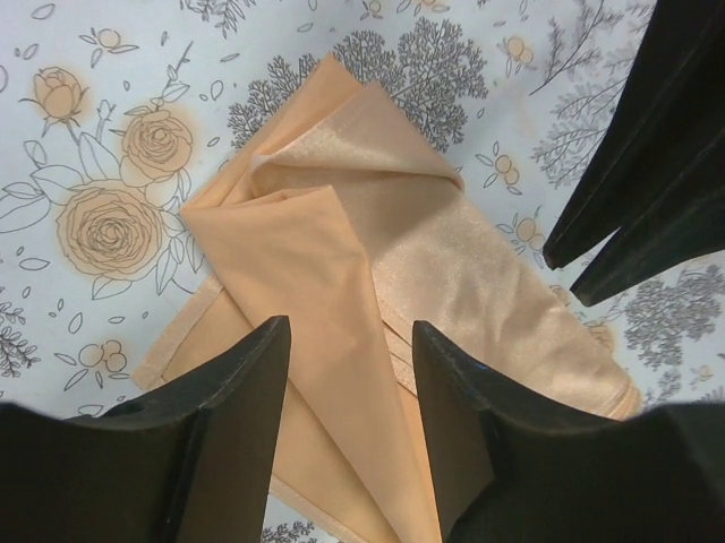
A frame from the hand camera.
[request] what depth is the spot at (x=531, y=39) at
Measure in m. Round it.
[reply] about 0.23 m
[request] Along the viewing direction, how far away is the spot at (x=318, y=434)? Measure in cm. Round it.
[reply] about 21 cm
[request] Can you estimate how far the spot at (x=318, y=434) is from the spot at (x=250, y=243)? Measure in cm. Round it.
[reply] about 10 cm
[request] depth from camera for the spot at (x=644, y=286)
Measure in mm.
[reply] about 262 mm
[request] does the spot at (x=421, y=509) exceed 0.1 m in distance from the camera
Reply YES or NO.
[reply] YES
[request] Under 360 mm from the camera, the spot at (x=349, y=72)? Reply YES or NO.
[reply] YES
